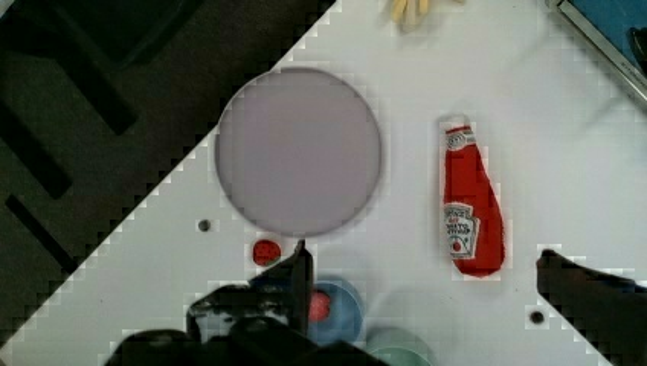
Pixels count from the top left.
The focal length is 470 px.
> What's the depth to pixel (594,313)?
~14 centimeters
